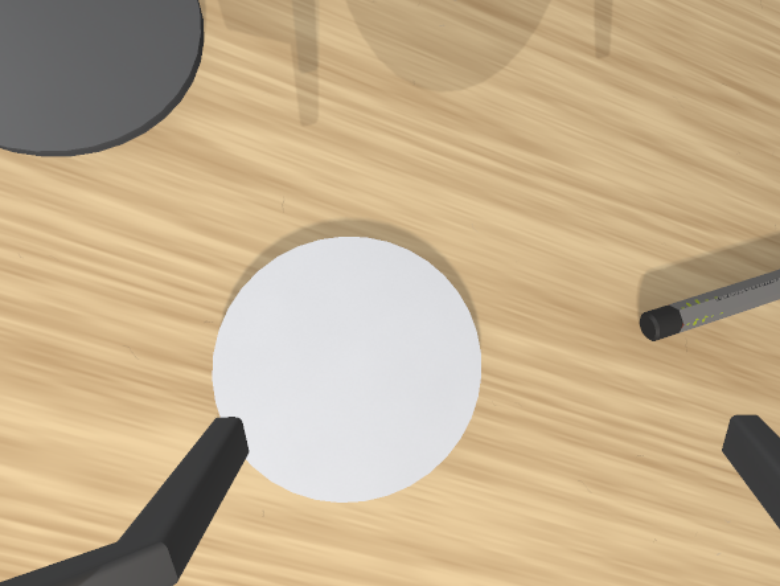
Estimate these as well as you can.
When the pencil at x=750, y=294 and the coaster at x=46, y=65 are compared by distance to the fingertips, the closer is the pencil.
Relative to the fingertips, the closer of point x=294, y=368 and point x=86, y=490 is point x=294, y=368.
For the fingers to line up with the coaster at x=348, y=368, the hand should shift 4.0cm to the left.
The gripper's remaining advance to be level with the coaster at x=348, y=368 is 5.8cm.
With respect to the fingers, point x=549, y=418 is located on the right.
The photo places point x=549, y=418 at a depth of 17.5cm.
